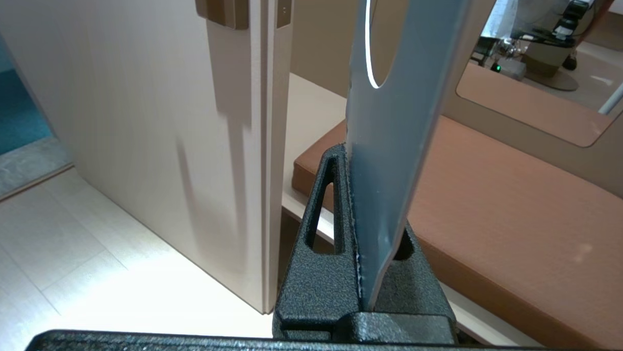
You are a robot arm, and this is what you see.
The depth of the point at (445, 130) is 34.6 in.
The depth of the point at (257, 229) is 28.5 in.
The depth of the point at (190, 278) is 42.0 in.
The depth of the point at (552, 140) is 32.1 in.
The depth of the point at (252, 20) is 16.3 in.
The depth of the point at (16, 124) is 57.7 in.
